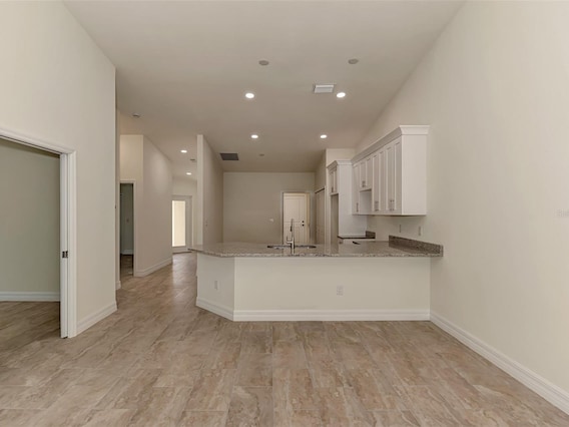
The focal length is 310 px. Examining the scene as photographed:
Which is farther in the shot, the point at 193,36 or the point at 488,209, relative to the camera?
the point at 193,36

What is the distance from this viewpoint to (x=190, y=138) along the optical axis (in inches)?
270

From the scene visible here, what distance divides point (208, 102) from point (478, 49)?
12.0 feet

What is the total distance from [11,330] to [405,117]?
5.56 metres

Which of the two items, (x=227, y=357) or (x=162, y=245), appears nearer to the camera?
(x=227, y=357)

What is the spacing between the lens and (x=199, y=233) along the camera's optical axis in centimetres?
640

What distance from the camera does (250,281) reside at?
3.77m

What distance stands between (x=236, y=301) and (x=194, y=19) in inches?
122

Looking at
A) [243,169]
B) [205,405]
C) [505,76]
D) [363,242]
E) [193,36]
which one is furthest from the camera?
[243,169]

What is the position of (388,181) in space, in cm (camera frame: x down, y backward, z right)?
(-42, -426, 138)

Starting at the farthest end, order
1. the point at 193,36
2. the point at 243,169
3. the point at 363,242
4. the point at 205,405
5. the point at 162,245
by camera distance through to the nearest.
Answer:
the point at 243,169, the point at 162,245, the point at 363,242, the point at 193,36, the point at 205,405

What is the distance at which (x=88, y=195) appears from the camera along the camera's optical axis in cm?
346

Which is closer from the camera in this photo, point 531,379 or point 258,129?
point 531,379

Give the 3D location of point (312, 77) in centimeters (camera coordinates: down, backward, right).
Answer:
(-186, -432, 37)

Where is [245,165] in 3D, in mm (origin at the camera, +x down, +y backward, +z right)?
(-1480, -9725, -1214)

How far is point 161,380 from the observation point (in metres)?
2.36

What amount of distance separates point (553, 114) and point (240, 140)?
575cm

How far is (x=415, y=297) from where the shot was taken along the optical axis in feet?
12.7

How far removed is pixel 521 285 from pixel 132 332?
11.9 ft

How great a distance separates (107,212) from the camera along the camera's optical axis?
12.7ft

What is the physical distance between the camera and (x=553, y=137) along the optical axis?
86.3 inches

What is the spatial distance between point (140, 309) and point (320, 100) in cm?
409

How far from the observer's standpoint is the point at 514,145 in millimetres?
2541
